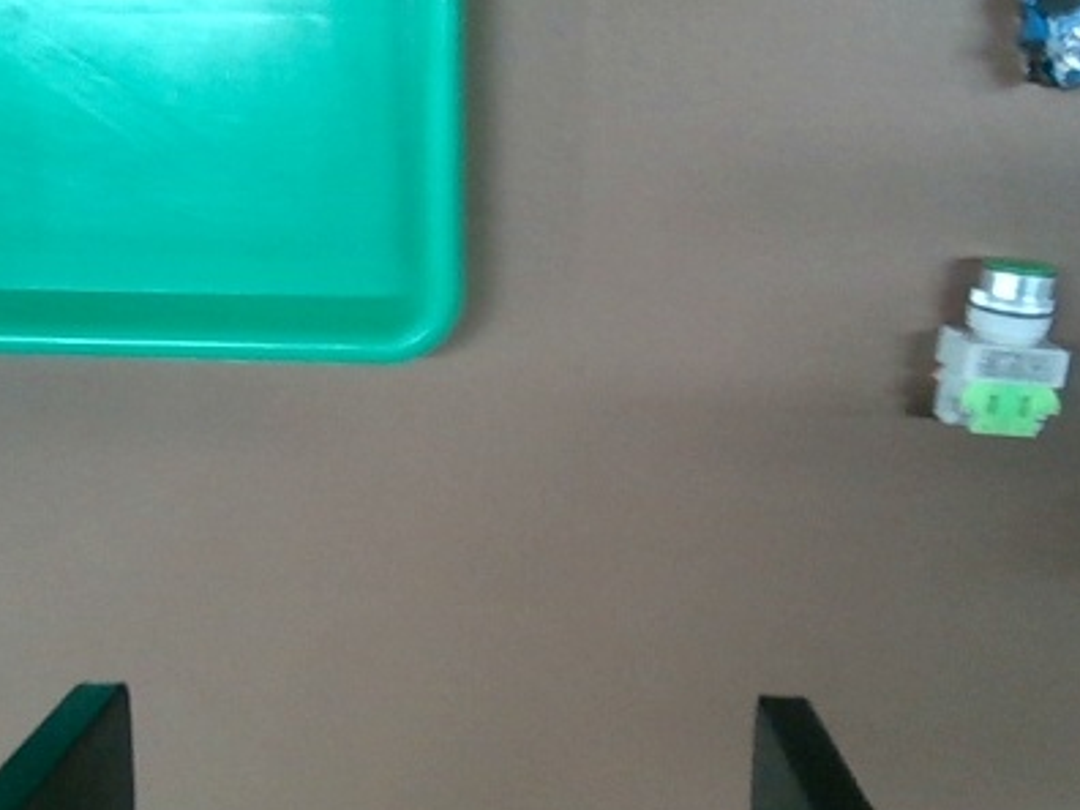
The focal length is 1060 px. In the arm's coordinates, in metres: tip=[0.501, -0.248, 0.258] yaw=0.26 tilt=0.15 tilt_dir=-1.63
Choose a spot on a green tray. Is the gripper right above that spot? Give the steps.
Green tray: at (45, 9)
Spot straight below the gripper: (515, 358)
Gap right in the image ~ -0.174 m
Gap up in the image ~ 0.137 m
Image right, in the arm's axes = (cos(yaw), sin(yaw)) = (cos(0.26), sin(0.26)) = (0.966, 0.257)
Image up, in the arm's axes = (-sin(yaw), cos(yaw)) = (-0.257, 0.966)
Move = gap right * image right + gap up * image up = -0.174 * (0.966, 0.257) + 0.137 * (-0.257, 0.966) = (-0.203, 0.088) m
Target = tip + move = (0.501, -0.248) + (-0.203, 0.088) = (0.298, -0.160) m
Length of the move = sqrt((-0.203)**2 + 0.088**2) = 0.221 m
Lined up (within 0.02 m)? 0.221 >= 0.02, so no
